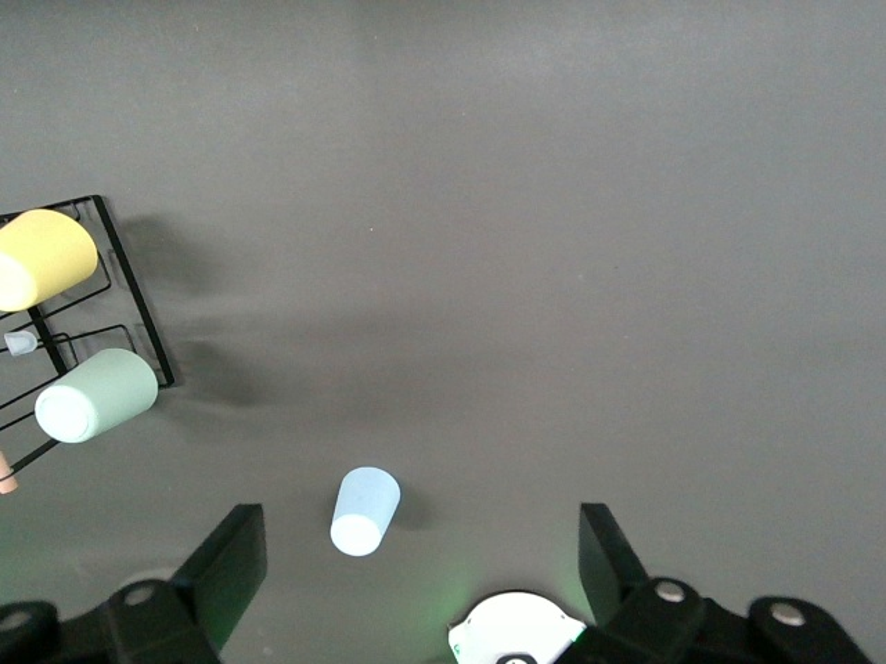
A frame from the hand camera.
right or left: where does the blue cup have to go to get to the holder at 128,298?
Left
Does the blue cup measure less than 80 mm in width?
Yes
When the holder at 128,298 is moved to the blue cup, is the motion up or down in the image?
Down
